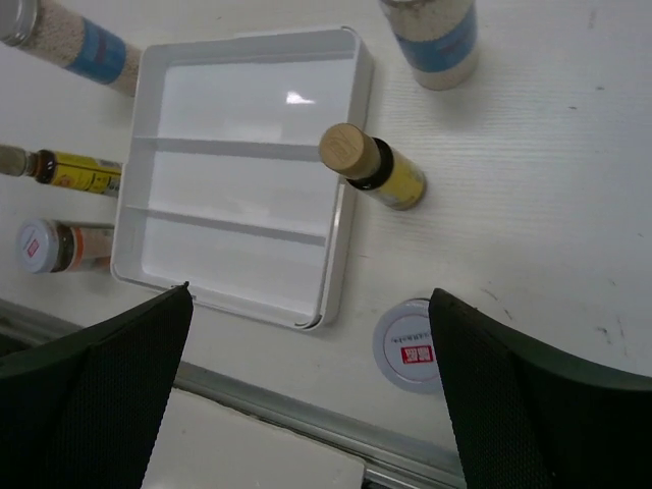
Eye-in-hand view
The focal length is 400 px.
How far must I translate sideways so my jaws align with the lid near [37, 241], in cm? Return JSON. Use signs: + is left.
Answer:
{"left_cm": 31.0}
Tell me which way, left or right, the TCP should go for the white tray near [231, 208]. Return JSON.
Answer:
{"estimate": "left"}
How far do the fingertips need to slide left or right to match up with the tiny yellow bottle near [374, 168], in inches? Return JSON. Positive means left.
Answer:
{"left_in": -1.4}
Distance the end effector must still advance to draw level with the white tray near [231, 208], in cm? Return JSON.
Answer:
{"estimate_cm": 22.8}
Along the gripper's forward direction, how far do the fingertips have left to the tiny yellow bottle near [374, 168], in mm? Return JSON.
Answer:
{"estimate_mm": 113}
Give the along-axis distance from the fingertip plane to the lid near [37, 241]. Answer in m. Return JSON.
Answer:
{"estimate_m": 0.195}
